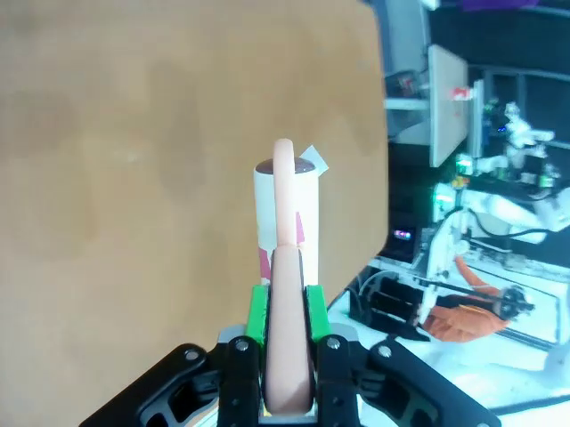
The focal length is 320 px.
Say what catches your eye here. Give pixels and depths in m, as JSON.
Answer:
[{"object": "table", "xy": [134, 132], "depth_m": 0.268}, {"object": "lint roller", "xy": [285, 204], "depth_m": 0.166}]

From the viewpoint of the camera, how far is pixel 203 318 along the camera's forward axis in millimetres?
373

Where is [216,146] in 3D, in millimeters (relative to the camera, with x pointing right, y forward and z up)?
(-75, 348, 80)

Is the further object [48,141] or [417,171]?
[417,171]

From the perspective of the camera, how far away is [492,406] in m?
0.486

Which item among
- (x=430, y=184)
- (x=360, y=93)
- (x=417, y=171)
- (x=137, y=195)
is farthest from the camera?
(x=417, y=171)

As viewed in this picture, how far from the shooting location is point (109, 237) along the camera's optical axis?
26.6cm

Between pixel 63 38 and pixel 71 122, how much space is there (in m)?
0.074

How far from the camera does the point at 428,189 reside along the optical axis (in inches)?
59.48

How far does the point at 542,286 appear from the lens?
10.348ft

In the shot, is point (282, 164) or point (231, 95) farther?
point (231, 95)

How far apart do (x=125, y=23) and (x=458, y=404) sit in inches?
13.53

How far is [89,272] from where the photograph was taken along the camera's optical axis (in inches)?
9.90

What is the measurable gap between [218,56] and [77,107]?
0.168 meters

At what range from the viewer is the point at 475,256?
3.980 meters

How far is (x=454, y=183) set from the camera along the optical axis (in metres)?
1.810

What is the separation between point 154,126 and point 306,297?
0.229 meters

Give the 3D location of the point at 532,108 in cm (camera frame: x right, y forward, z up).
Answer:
(310.8, 303.7, 137.7)
